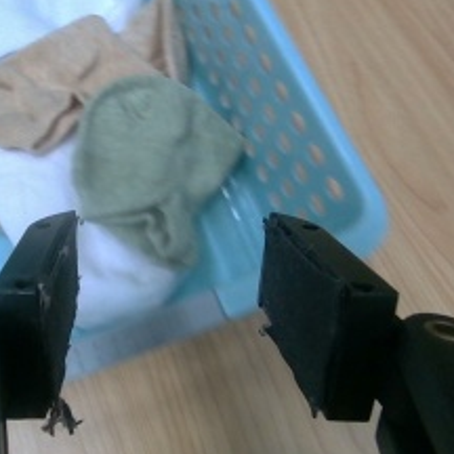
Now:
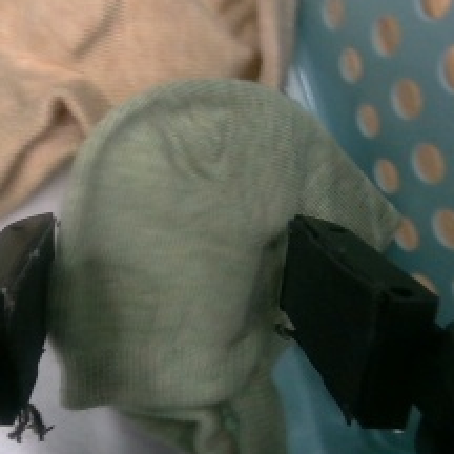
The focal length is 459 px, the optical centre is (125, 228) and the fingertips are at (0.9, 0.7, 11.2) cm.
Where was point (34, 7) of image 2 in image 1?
[59, 60]
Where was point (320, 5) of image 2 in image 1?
[197, 53]
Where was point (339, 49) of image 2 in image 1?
[208, 71]
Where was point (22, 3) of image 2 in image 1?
[51, 62]
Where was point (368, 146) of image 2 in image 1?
[228, 111]
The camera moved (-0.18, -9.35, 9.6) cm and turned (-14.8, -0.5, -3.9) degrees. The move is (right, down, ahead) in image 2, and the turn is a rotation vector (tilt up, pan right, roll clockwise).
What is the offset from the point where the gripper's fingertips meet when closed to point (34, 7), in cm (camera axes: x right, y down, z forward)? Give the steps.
Match in image 1: (59, 60)
Lens distortion: small
Corrected for the turn = (59, 60) rotated by (14.8, 0.5, 3.9) degrees = (71, -97)
Parallax in y = -97 - 7 = -104 px
Pixels from centre = -97 - 228 = -325 px
Depth = (focal length · move down - pixels from centre · move ahead) / parallax = (459 · (-9.35) - (-325) · 9.6) / (-104) = (-4291.65 - (-3120)) / (-104) = -1171.65 / (-104) = 11.3 cm
Right of the camera = (x - centre x) · depth / focal length = (34 - 125) · 11.3 / 459 = -2.2 cm
Down from the camera = (y - centre y) · depth / focal length = (7 - 228) · 11.3 / 459 = -5.4 cm
Offset = (right, down, depth) - fingertips = (-2.2, -5.4, 11.3) - (0.9, 0.7, 11.2) = (-3.1, -6.1, 0.1) cm
Is that point where the fingertips would close? no
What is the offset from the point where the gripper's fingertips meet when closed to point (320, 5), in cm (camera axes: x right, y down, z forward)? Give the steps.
Match in image 1: (197, 53)
Lens distortion: small
Corrected for the turn = (197, 53) rotated by (14.8, 0.5, 3.9) degrees = (230, -95)
Parallax in y = -95 - 5 = -100 px
Pixels from centre = -95 - 228 = -323 px
Depth = (focal length · move down - pixels from centre · move ahead) / parallax = (459 · (-9.35) - (-323) · 9.6) / (-100) = (-4291.65 - (-3100.8)) / (-100) = -1190.85 / (-100) = 11.9 cm
Right of the camera = (x - centre x) · depth / focal length = (320 - 125) · 11.9 / 459 = 5.1 cm
Down from the camera = (y - centre y) · depth / focal length = (5 - 228) · 11.9 / 459 = -5.8 cm
Offset = (right, down, depth) - fingertips = (5.1, -5.8, 11.9) - (0.9, 0.7, 11.2) = (4.2, -6.5, 0.7) cm
Is that point where the fingertips would close? no
